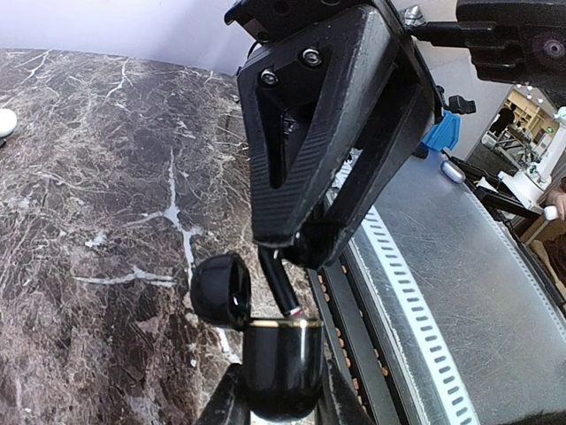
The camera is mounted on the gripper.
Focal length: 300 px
What is the Euclidean distance between the surface at column 386, row 160 and the surface at column 100, row 237?
(A) 203 millimetres
(B) 118 millimetres
(C) 349 millimetres
(D) 598 millimetres
Answer:
(A) 203 millimetres
If I'm looking through this camera, how far away is the surface at column 128, row 18?
(A) 1009 millimetres
(B) 484 millimetres
Answer:
(B) 484 millimetres
Using depth, how far is the surface at column 446, row 367 from the surface at column 200, row 174?
(A) 156 millimetres
(B) 300 millimetres
(C) 81 millimetres
(D) 576 millimetres
Answer:
(B) 300 millimetres
I need to know: is the surface at column 481, row 83 nearer the camera than the surface at column 386, row 160 is?
(A) No
(B) Yes
Answer:
(A) No
